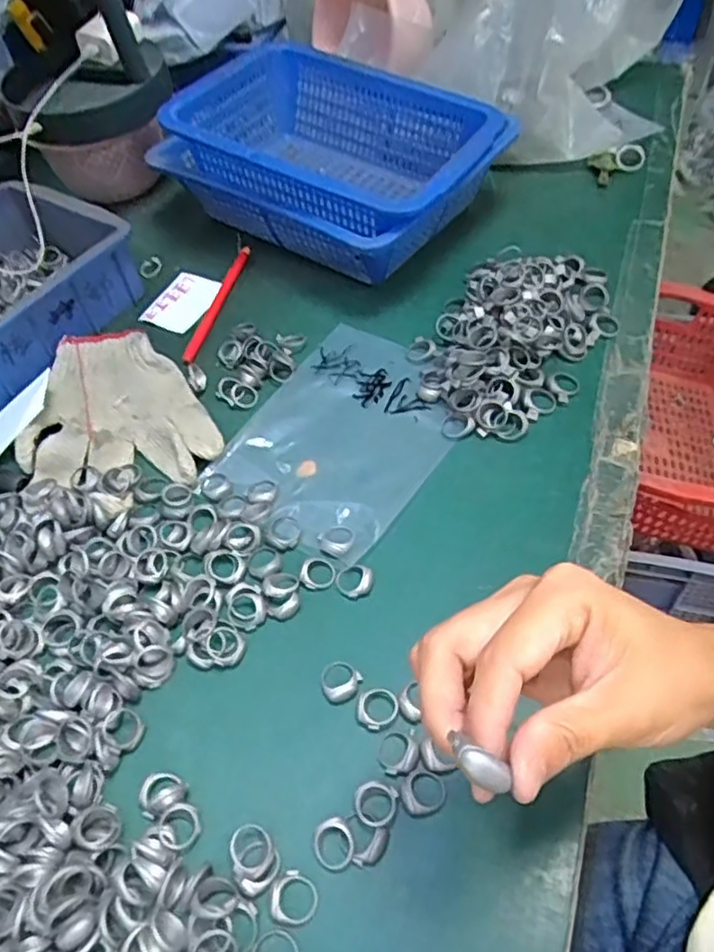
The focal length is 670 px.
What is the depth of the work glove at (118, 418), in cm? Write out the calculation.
Endpoints: (15, 441), (223, 441)
True span ≈ 16.3 cm
Apparent span = 223 - 15 = 208 px
Depth = focal length * true span / apparent span = 670 * 16.3 / 208 = 52.5 cm
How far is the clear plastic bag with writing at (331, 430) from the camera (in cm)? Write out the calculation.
Endpoints: (407, 350), (274, 516)
True span ≈ 16.0 cm
Apparent span = sqrt((407 - 274)^2 + (516 - 350)^2) = 213 px
Depth = focal length * true span / apparent span = 670 * 16.0 / 213 = 50.3 cm
